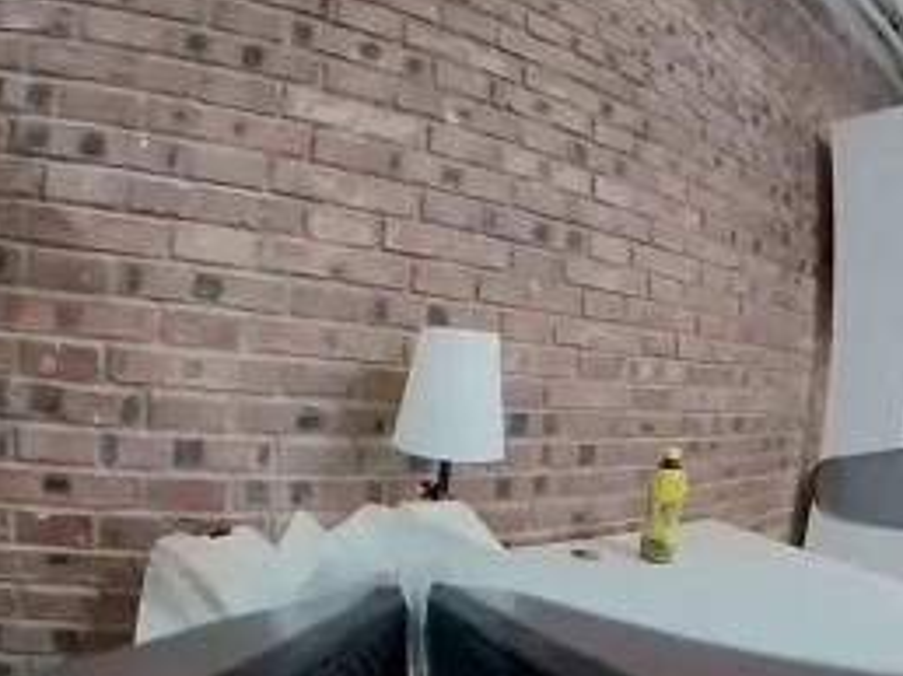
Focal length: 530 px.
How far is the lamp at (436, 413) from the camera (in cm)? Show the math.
Actual size: about 13.6 cm
Edges: (400, 413), (502, 413)
Size in pixels = 502 - 400 = 102 px
Distance = focal length * actual size / size in pixels = 530 * 13.6 / 102 = 70.7 cm
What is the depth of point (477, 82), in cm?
88.9
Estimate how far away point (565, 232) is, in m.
0.977
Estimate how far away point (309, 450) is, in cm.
77.3
